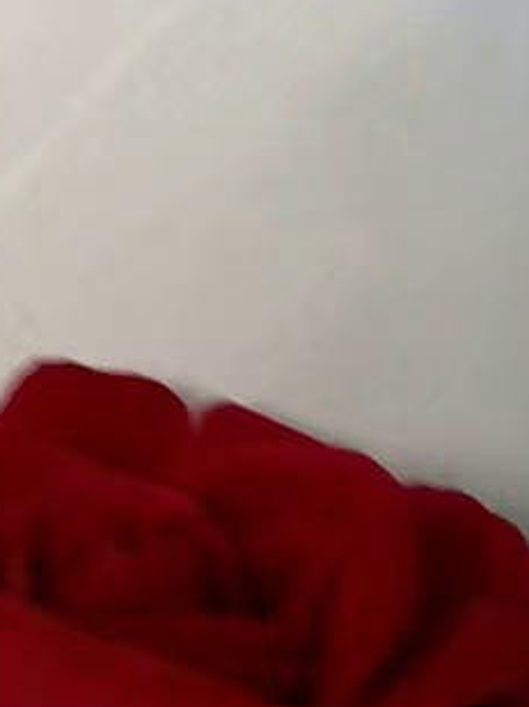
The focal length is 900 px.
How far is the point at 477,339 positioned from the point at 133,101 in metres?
0.05

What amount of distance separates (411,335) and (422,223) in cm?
1.2

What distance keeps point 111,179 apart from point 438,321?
0.133ft

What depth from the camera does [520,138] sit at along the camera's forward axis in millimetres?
99

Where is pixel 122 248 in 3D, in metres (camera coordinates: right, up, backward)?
(-0.016, 0.012, -0.104)

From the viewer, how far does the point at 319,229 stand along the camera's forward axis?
102 millimetres

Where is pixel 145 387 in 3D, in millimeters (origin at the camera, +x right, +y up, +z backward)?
(-14, -4, -105)

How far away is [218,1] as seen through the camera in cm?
10.2

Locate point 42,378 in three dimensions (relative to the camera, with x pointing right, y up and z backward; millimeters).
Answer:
(-26, -3, -104)

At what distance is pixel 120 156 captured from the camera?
0.341ft

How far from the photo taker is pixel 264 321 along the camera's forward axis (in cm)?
10.3

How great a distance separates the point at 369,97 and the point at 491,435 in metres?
0.04

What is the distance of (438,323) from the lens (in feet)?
0.33

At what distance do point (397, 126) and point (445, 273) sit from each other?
0.055 feet

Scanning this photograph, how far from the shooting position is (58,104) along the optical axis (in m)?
0.10

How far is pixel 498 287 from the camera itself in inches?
3.93

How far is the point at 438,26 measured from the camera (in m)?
0.10
